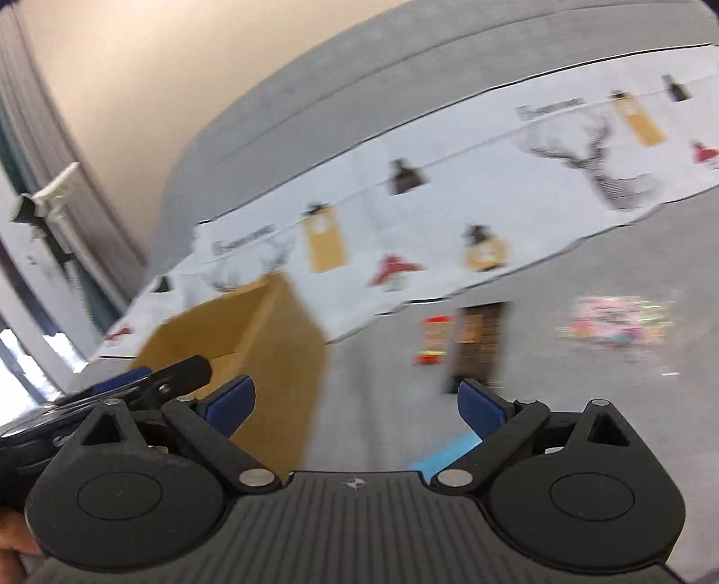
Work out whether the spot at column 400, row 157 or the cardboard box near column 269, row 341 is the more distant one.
The spot at column 400, row 157.

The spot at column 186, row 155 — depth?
26.6 inches.

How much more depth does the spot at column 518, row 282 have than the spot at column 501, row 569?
13.7 inches.

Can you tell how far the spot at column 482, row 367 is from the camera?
12.1 inches.

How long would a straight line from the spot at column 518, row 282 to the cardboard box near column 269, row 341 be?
11.9 inches.

